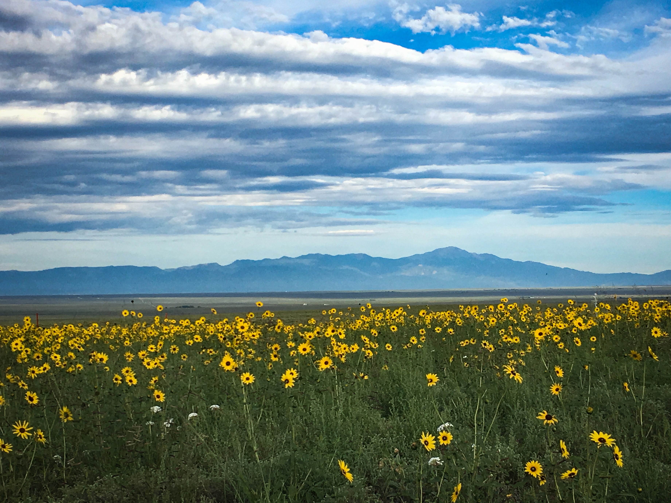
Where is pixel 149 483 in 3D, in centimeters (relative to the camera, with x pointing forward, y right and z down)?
(561, -171, 213)

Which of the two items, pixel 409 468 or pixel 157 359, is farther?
pixel 157 359

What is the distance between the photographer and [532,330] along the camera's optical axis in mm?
11188

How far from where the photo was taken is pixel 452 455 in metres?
5.47

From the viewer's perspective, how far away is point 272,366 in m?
9.83

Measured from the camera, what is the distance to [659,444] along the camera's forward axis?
685 cm

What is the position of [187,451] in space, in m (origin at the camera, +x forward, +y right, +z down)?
(6.30, -1.53, 2.06)

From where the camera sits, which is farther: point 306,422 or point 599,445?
point 306,422

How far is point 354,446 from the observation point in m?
6.55

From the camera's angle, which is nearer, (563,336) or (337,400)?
(337,400)

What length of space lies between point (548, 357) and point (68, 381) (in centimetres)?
773

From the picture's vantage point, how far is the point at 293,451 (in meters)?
5.56

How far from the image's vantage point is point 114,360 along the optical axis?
11.1m

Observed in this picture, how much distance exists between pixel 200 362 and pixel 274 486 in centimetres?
597

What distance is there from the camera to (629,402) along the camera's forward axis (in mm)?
7828

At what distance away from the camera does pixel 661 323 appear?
13539 millimetres

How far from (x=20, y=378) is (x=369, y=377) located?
220 inches

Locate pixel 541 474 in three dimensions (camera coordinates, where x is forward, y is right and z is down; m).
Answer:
(4.88, 1.65, 1.78)

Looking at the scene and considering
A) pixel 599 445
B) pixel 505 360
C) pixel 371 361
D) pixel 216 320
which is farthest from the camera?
pixel 216 320

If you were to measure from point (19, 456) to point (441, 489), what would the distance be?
4.42 m

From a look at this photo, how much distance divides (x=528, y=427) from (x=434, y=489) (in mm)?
2243

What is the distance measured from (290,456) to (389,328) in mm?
8561

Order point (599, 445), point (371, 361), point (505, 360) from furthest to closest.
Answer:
point (371, 361) > point (505, 360) > point (599, 445)
